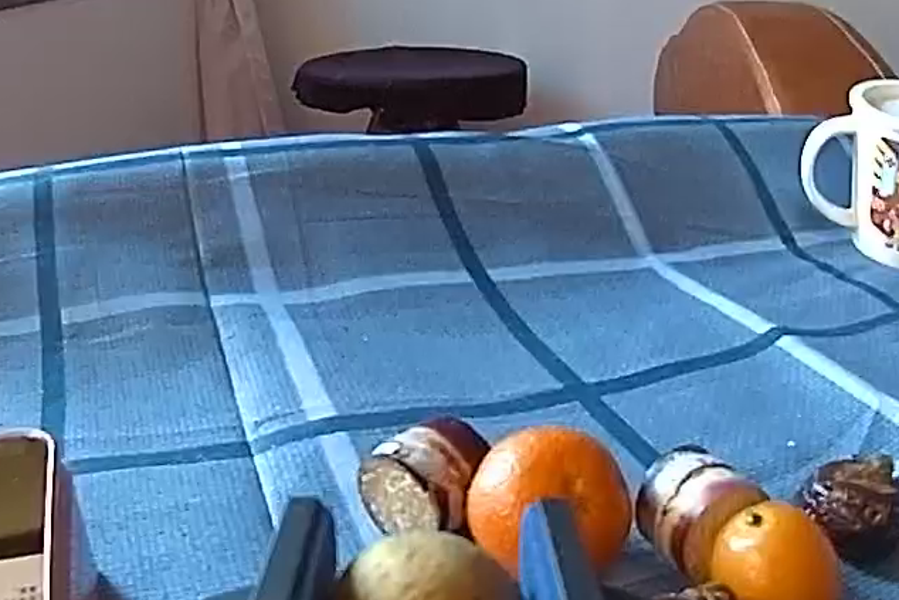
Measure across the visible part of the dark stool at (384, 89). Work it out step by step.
True span ≈ 58.2 cm
Edge pixels: (292, 89), (525, 89)
Apparent span = 525 - 292 = 233 px
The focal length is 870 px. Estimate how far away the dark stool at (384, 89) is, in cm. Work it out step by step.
Depth = focal length × true span / apparent span = 870 × 58.2 / 233 = 217.3 cm
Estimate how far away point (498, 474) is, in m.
0.234
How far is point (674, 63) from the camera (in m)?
1.912
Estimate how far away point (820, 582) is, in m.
0.202
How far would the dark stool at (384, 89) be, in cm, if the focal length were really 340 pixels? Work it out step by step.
Depth = focal length × true span / apparent span = 340 × 58.2 / 233 = 84.9 cm
